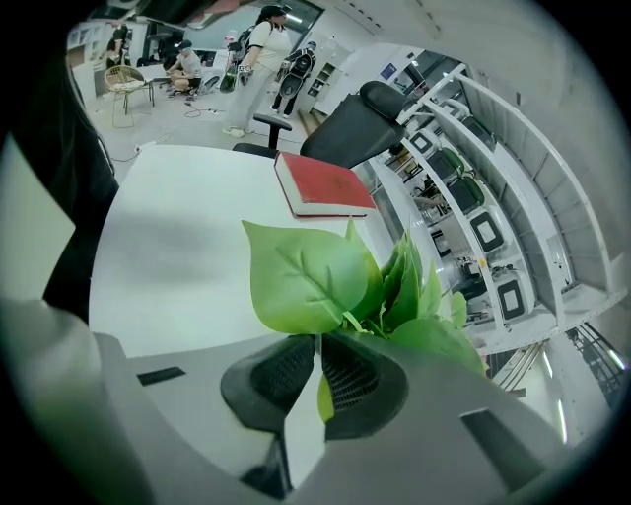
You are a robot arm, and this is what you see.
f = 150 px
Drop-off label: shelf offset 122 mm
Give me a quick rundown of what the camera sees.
A fisheye view over a white table with a red-covered book and a bunch of green leaves near the gripper. A black office chair sits behind the table, with a few people further back in a bright room. White railings and more furniture show on the right side.

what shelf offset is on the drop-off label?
122 mm

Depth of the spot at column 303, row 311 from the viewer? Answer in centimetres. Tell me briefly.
About 9.4 cm.

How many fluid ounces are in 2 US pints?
There are 32 US fluid ounces in 2 US pints.

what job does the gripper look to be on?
Unclear, possibly handling the leafy plant

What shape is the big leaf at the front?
It's broad and rounded, tapering to a point.

